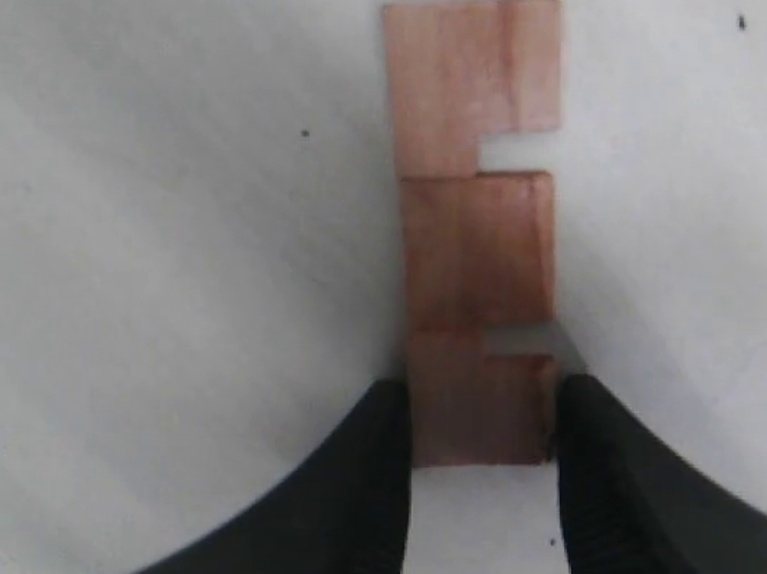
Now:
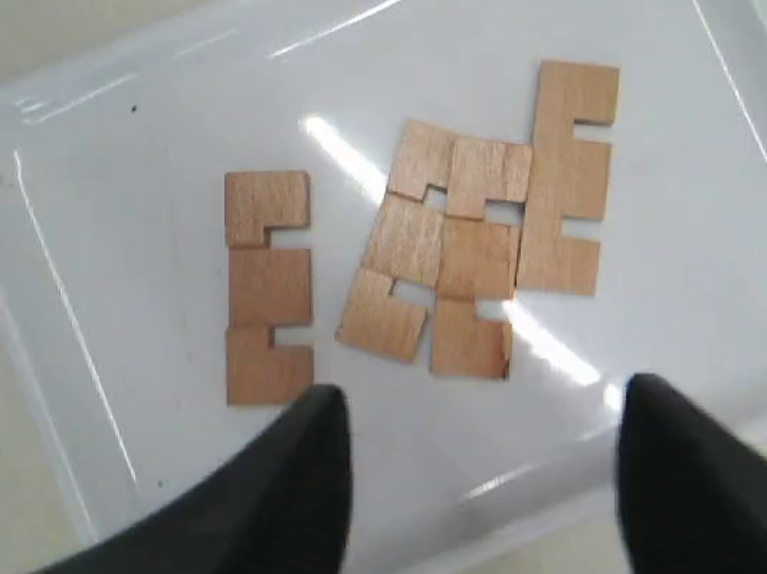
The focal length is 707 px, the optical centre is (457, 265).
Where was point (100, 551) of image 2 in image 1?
on the gripper
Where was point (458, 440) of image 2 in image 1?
out of view
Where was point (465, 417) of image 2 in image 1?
out of view
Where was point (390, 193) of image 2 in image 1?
out of view
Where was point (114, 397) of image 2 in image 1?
out of view
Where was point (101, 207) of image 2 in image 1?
out of view
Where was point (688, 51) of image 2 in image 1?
out of view
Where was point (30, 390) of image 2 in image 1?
out of view
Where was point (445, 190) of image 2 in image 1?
out of view
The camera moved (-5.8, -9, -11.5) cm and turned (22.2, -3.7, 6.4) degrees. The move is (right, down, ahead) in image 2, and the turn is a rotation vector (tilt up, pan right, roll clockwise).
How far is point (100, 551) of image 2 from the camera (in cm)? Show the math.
Same point in image 1: it moves with the camera, so can't triangulate
Depth ≈ 6.9 cm
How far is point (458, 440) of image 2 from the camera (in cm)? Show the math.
Same point in image 1: out of view, so can't triangulate
Depth ≈ 23.1 cm
